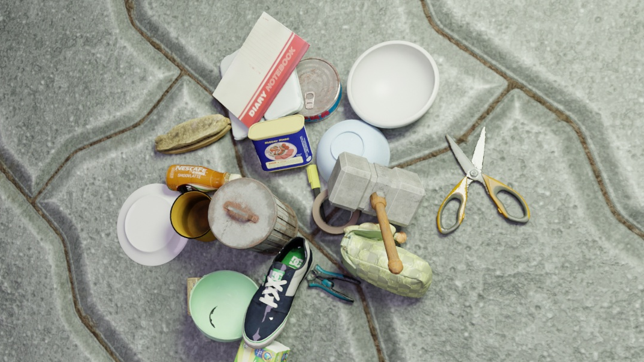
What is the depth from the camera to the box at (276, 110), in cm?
118.1
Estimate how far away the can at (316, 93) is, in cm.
116.6
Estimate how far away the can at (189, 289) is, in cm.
117.8
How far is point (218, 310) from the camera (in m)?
1.084
